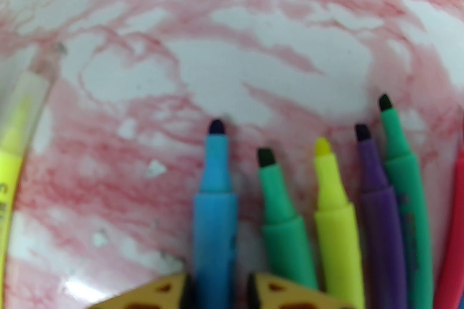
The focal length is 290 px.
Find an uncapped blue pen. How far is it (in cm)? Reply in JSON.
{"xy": [215, 205], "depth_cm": 9.0}
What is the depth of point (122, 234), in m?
0.101
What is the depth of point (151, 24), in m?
0.113
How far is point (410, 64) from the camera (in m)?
0.111
